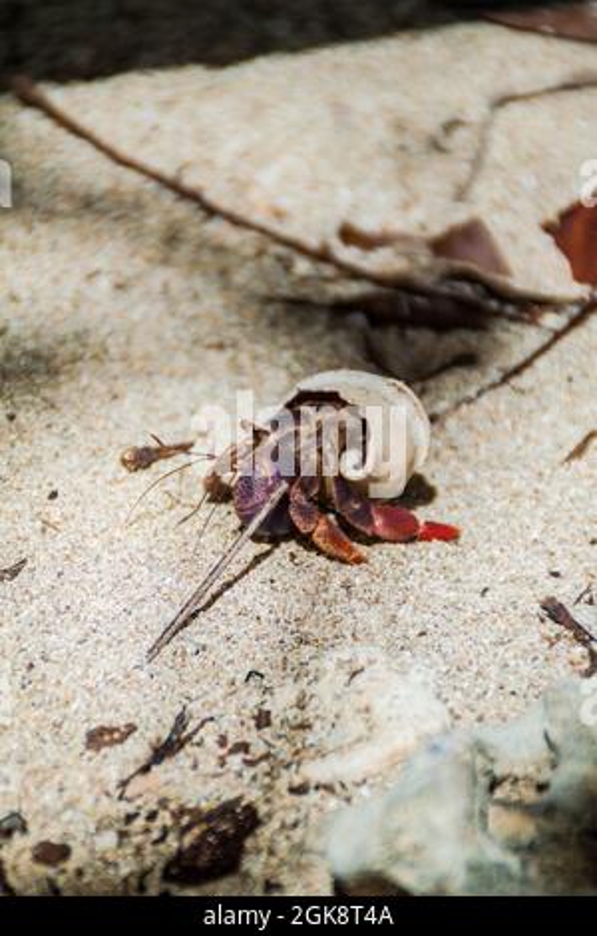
Prompt: Report the point-to-point distance between the thin twig located at x=223, y=212 and the dried plant debris located at x=213, y=845.
Response: 162 millimeters

Prompt: From this vantage point, how far off is the dried plant debris located at x=213, y=845?
Response: 241 millimeters

Prompt: For this image, is the camera closer to the white seashell located at x=383, y=427 or not, when compared with the thin twig located at x=223, y=212?
Response: yep

Prompt: Find the distance between the spot at pixel x=570, y=520 and the white seashell located at x=383, y=427.
Response: 43 millimeters

Prompt: what is distance of the spot at pixel x=460, y=150 to the camera
Response: 356 millimeters

